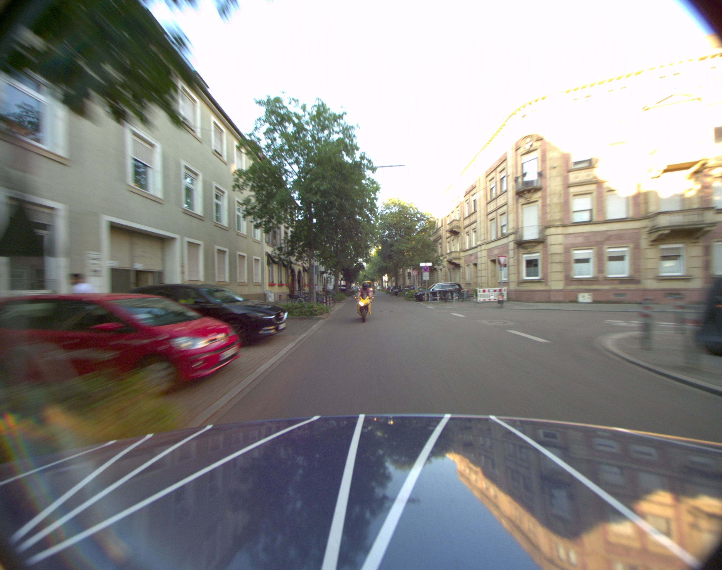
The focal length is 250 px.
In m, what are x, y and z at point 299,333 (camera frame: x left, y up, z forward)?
(2.30, -1.66, 9.29)

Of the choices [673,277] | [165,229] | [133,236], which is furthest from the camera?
[673,277]

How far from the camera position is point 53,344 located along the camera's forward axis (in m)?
3.50

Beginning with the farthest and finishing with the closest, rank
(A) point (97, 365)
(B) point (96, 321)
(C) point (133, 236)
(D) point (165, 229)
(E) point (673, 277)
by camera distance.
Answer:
(E) point (673, 277)
(D) point (165, 229)
(C) point (133, 236)
(B) point (96, 321)
(A) point (97, 365)

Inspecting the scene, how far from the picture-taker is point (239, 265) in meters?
17.7

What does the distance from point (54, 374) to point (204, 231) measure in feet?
38.8

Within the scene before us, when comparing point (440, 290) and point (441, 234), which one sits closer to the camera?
point (440, 290)

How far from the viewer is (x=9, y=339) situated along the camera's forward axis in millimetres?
3653

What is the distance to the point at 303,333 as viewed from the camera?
9.32 meters

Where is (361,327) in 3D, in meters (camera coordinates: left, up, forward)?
(0.06, -1.56, 9.90)

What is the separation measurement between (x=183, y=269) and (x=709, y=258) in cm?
2790

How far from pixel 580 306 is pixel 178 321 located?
20009 millimetres

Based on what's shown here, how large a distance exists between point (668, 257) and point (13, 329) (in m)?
27.4

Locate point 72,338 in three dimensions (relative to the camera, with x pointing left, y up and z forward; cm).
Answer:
(454, -79, 397)

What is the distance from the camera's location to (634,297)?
1526 cm

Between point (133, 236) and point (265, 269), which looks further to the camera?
point (265, 269)

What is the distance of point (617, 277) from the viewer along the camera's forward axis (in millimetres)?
15765

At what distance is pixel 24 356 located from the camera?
346 centimetres

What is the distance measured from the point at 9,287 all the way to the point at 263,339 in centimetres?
627

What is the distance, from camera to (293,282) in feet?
102

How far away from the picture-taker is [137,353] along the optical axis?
3.53 m

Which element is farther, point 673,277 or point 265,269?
point 265,269

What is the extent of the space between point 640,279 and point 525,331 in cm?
1331
